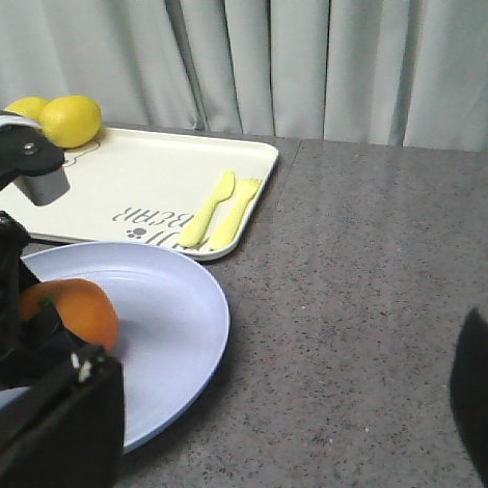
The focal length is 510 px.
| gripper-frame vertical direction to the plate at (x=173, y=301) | down |
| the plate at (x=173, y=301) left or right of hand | left |
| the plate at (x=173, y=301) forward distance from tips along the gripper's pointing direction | 28.5 centimetres |
